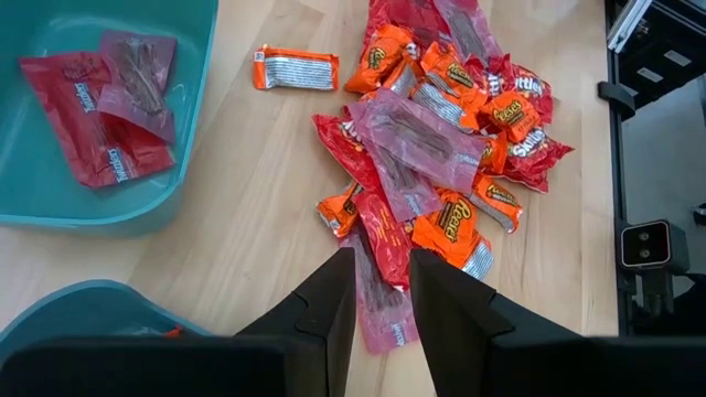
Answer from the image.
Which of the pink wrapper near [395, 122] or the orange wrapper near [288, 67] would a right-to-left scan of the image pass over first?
the pink wrapper
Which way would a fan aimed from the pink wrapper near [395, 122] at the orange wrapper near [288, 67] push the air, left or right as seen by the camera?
left
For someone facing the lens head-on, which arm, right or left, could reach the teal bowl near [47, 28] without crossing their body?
right
